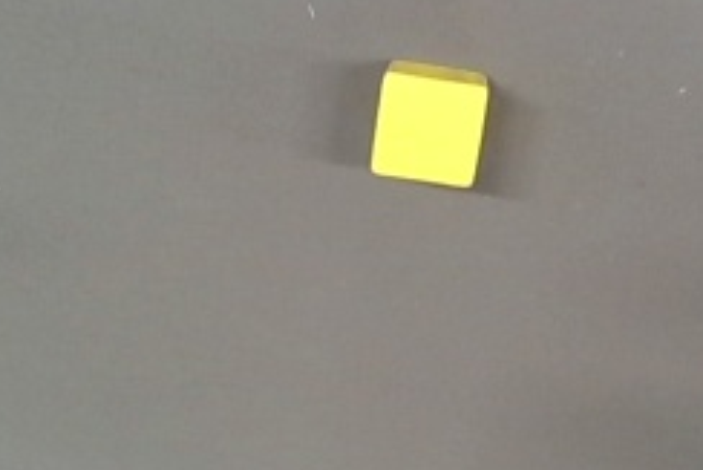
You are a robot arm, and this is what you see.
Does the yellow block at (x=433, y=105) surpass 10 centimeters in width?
No.
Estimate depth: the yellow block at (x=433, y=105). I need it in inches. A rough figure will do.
I'd say 21 inches.
